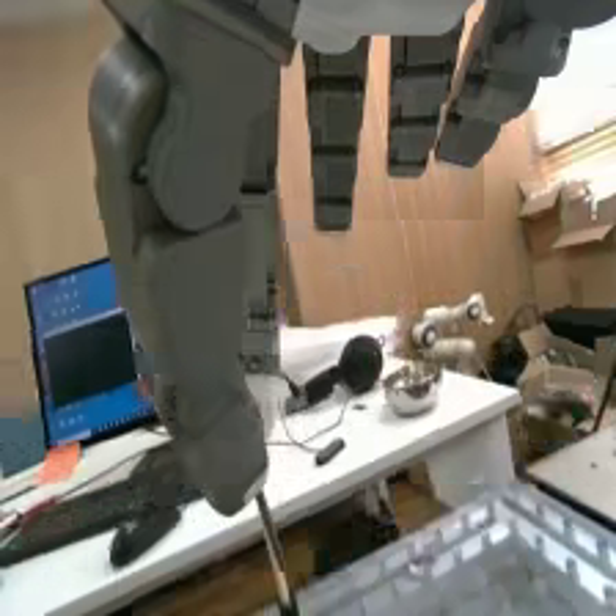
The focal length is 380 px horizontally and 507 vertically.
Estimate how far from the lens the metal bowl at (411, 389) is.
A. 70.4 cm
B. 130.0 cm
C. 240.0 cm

A.

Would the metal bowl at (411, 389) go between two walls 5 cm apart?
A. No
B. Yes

A.

